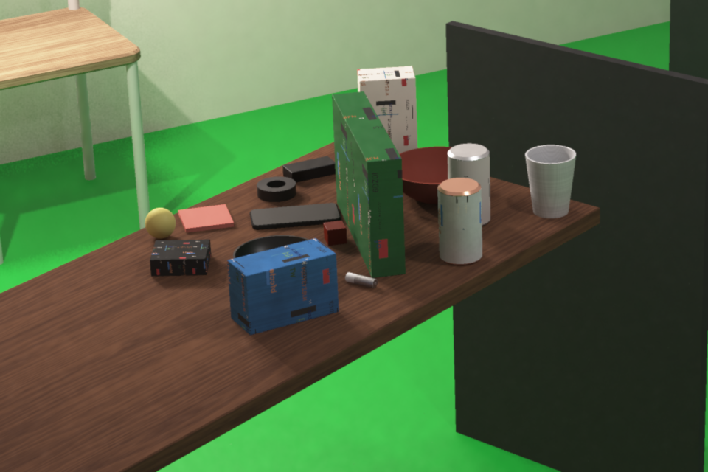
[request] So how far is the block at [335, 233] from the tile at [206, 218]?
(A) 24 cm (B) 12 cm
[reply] (A) 24 cm
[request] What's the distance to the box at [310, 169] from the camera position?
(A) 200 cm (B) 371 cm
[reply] (B) 371 cm
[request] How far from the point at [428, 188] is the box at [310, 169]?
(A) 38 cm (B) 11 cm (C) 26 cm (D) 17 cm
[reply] (C) 26 cm
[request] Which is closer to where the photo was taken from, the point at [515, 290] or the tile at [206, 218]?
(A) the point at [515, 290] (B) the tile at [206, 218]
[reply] (B) the tile at [206, 218]
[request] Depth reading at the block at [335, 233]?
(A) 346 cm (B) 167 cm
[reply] (A) 346 cm
